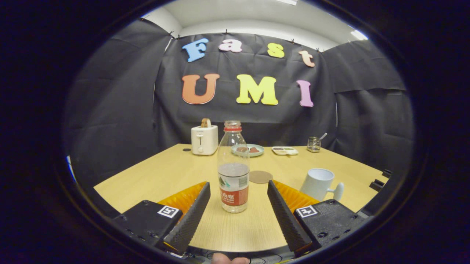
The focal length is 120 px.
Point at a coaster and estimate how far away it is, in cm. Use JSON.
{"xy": [260, 177], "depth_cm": 40.4}
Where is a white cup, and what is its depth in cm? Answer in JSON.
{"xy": [318, 180], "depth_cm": 18.8}
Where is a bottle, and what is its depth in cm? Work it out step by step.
Position in the image: (234, 151)
Edge pixels: (217, 166), (249, 166)
Apparent size = 249 - 217 = 32 px
Real size: about 5.4 cm
Depth = focal length * real size / apparent size = 120 * 5.4 / 32 = 20.2 cm
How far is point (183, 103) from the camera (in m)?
0.868
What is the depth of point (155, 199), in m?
0.207
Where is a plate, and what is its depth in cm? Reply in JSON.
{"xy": [255, 154], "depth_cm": 64.6}
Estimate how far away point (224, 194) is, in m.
0.201
